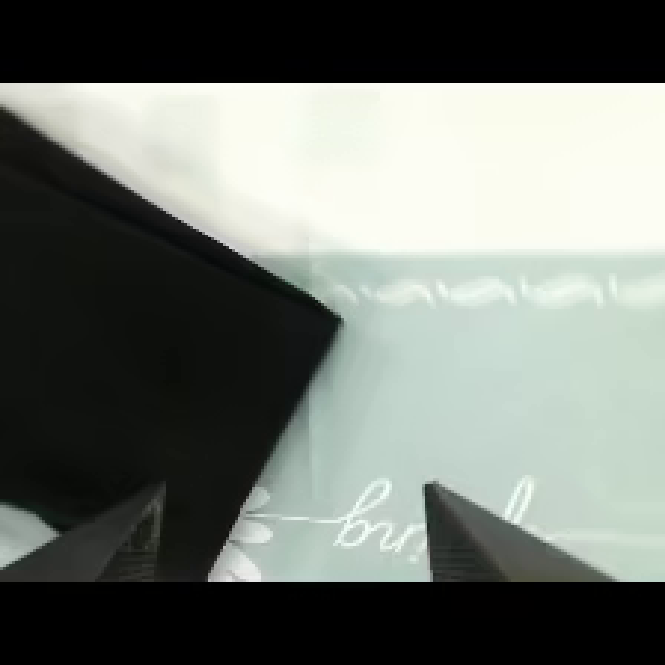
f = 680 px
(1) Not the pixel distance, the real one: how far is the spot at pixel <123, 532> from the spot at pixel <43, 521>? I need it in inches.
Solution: Around 9.9 inches, point to point.
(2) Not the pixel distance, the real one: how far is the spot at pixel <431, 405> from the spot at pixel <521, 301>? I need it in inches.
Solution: Around 2.5 inches, point to point.
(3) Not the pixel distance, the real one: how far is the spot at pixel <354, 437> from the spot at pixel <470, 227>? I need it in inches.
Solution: Around 4.6 inches, point to point.
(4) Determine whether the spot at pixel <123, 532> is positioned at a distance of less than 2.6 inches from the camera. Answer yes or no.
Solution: no
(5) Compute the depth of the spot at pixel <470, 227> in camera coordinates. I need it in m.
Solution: The depth is 0.312 meters.
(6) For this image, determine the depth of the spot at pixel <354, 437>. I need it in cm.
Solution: About 34.7 centimeters.
